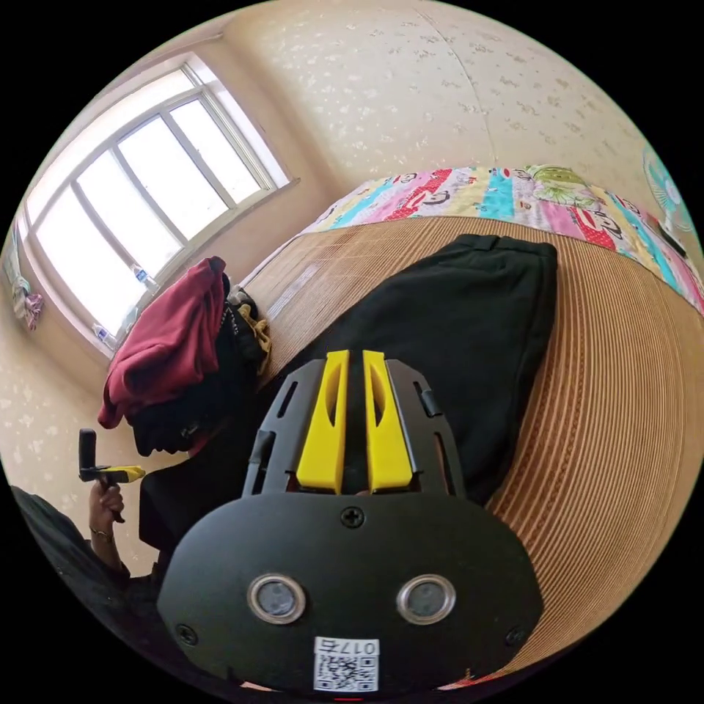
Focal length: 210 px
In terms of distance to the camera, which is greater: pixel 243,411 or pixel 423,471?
Pixel 243,411

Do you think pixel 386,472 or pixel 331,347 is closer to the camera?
Pixel 386,472

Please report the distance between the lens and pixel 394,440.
Approximately 70 millimeters

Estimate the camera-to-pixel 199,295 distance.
Approximately 291 millimeters

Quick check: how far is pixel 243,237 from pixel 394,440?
Approximately 1609 millimeters

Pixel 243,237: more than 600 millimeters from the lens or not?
Yep

